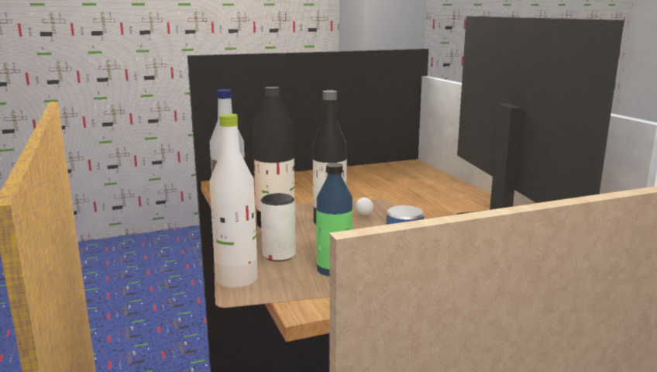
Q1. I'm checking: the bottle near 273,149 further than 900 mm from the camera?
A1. yes

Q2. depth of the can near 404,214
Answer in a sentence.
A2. The depth of the can near 404,214 is 1280 mm.

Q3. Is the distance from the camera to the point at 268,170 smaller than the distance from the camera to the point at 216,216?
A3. no

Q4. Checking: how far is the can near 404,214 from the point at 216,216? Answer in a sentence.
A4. A straight line from the can near 404,214 to the point at 216,216 would be 462 mm long.

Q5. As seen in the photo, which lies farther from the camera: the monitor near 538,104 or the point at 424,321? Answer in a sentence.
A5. Of the two, the monitor near 538,104 and the point at 424,321, the farther is the monitor near 538,104.

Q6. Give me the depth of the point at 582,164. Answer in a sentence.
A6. The camera sees the point at 582,164 at a depth of 990 mm.

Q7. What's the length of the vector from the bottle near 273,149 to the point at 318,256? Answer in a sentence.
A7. In the real scene, the bottle near 273,149 and the point at 318,256 are separated by 283 mm, point to point.

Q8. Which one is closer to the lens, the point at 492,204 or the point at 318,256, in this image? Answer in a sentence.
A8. Between the point at 492,204 and the point at 318,256, the one that comes first in depth is the point at 318,256.

